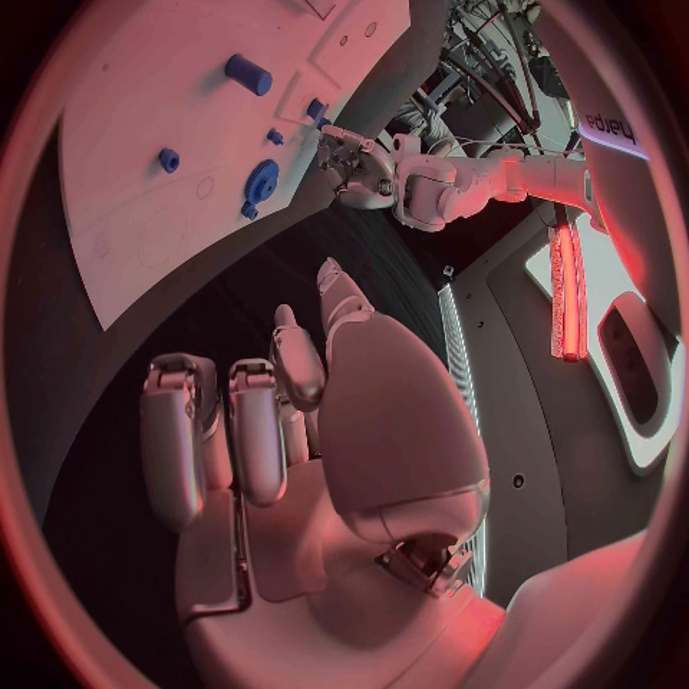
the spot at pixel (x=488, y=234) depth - 208 centimeters
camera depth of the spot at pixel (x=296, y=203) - 43 centimeters
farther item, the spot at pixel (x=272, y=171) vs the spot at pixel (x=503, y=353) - the spot at pixel (x=503, y=353)
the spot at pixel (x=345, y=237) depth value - 143 centimeters
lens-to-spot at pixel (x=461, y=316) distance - 205 centimeters
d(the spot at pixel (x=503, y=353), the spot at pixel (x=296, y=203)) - 183 centimeters
